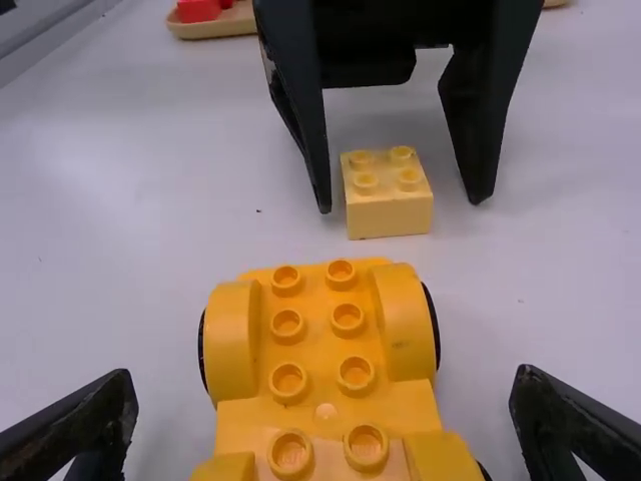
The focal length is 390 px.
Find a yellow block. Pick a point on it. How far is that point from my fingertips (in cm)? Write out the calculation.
Where the fingertips would meet: pixel (324, 389), depth: about 9.5 cm
Yellow block: pixel (324, 346), depth: about 10.4 cm
Ahead = object depth - fingertip depth = 10.4 - 9.5 = 0.9 cm
Right of the fingertips: about 0.0 cm
Down from the fingertips: about -0.8 cm
Total distance = sqrt(ahead^2 + right^2 + down^2) = sqrt(0.9^2 + 0.0^2 + (-0.8)^2) = 1.2 cm
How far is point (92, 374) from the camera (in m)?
0.126
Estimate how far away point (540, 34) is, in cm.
30.5
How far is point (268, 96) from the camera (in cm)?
26.5
